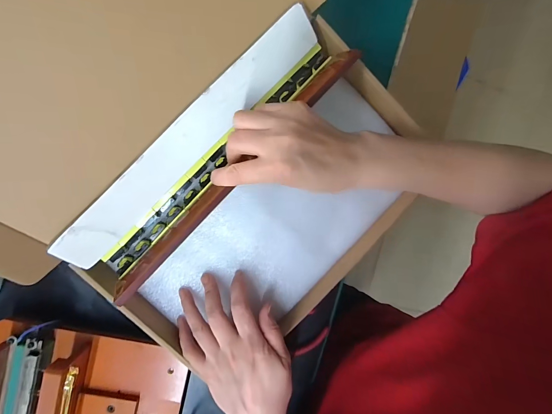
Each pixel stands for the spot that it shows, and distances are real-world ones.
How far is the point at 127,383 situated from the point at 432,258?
73.9 cm

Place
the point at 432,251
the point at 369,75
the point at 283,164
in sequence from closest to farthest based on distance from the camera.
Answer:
the point at 283,164 < the point at 369,75 < the point at 432,251

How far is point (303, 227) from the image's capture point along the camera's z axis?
1.040 ft

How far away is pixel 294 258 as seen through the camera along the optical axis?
1.054 ft

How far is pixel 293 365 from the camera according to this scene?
0.357m

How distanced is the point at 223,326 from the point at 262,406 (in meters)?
0.084

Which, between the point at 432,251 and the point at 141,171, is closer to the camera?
the point at 141,171

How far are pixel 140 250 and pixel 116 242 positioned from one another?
24 millimetres

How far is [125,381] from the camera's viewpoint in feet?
1.082

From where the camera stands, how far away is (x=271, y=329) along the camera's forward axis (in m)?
0.284

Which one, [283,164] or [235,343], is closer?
[283,164]

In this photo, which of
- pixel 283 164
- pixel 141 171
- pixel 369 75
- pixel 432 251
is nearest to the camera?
pixel 283 164

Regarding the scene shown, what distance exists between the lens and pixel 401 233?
33.20 inches

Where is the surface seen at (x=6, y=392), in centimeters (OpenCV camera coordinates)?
(-26.5, 18.3, 27.0)

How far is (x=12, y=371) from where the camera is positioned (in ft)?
0.879

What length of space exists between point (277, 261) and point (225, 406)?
154 mm

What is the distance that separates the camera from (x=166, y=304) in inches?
12.27

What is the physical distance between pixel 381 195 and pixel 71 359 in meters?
0.359

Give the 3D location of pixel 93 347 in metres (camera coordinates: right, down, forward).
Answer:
(-0.195, 0.151, 0.294)

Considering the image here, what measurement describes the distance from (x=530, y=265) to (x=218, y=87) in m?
0.303

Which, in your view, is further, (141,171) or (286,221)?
(286,221)

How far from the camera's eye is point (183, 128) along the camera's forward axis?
0.263m

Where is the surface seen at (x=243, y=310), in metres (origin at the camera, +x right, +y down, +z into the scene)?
(-0.032, 0.104, 0.277)
